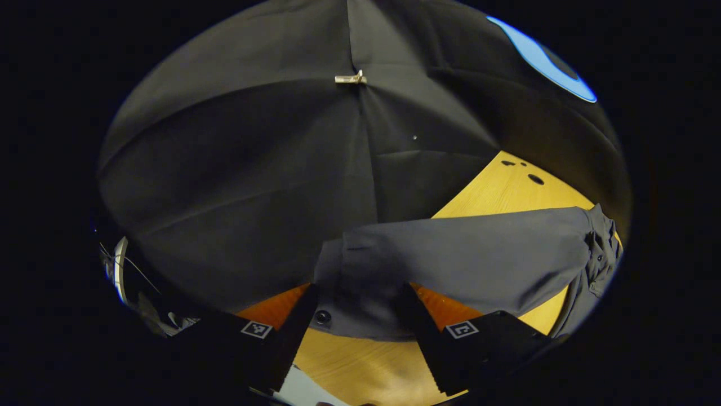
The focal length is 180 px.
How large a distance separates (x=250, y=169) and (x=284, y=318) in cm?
43.3

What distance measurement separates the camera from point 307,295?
124 mm

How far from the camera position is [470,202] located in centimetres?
24.5

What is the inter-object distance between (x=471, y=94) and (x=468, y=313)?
1.906 ft

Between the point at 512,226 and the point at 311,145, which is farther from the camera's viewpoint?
the point at 311,145

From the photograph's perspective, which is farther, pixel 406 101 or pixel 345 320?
pixel 406 101

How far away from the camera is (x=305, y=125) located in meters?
0.409

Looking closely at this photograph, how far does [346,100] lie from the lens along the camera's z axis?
1.388ft

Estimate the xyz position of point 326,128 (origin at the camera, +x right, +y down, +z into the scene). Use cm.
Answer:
(-9.3, -24.7, 44.7)

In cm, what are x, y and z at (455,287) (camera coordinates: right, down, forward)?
(9.4, 8.9, 14.4)

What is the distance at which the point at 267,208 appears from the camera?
475 millimetres

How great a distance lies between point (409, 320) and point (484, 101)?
589mm

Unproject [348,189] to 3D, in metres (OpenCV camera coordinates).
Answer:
(-0.040, -0.069, 0.580)

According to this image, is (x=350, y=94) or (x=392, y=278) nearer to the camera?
(x=392, y=278)

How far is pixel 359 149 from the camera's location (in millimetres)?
526

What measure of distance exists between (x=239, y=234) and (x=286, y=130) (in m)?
0.372

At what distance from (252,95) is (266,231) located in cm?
44.5

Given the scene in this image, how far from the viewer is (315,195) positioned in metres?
0.536

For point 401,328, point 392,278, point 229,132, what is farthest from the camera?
point 229,132

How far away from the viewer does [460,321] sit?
76 millimetres

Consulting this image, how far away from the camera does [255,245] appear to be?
503 millimetres

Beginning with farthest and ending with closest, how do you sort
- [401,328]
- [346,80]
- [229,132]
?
1. [346,80]
2. [229,132]
3. [401,328]

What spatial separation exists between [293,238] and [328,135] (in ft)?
1.266
